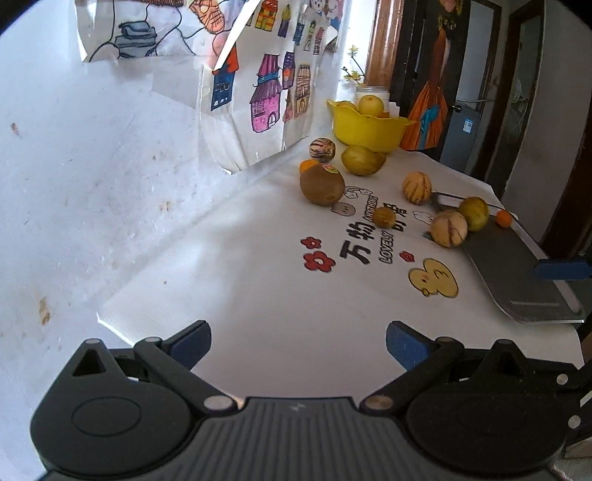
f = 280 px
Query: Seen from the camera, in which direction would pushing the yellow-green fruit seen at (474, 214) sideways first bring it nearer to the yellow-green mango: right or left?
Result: Left.
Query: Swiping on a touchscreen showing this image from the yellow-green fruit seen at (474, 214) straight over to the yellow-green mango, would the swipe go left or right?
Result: Left.
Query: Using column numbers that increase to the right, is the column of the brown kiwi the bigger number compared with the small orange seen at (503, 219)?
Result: No.
